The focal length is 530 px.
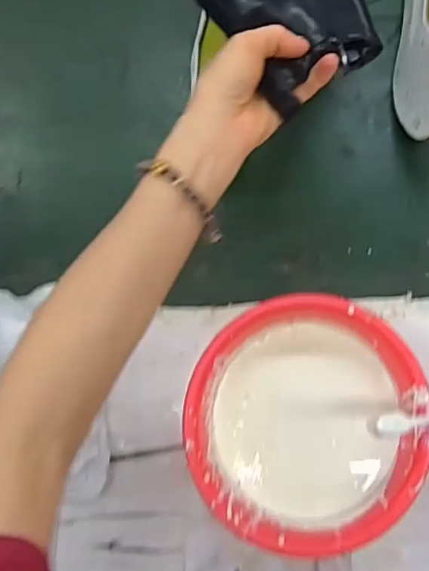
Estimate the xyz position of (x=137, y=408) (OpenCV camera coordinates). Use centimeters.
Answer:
(-6.6, 10.9, 49.9)

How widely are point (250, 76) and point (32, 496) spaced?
0.299m

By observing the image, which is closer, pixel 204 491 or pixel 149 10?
pixel 204 491

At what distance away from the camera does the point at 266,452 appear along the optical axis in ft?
1.493

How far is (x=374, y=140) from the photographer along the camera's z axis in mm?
561

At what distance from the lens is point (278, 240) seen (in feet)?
1.832

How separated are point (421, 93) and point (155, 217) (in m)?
0.319

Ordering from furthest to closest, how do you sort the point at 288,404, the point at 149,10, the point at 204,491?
the point at 149,10, the point at 288,404, the point at 204,491

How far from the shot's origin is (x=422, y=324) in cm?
47.9

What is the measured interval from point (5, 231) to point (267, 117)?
0.343 meters

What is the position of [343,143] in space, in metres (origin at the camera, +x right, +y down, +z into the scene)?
(0.148, -0.162, 0.570)

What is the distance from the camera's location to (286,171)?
0.580 metres

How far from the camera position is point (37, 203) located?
2.009 feet

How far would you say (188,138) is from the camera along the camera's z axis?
0.368m

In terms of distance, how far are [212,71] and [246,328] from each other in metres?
0.201

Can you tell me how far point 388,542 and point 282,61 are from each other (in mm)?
423

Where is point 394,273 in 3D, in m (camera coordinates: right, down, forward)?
(0.187, -0.014, 0.520)

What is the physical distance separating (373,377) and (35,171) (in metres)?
0.429

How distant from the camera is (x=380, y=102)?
56.5 cm

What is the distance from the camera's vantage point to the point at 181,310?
515mm

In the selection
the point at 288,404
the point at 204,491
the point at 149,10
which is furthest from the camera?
the point at 149,10
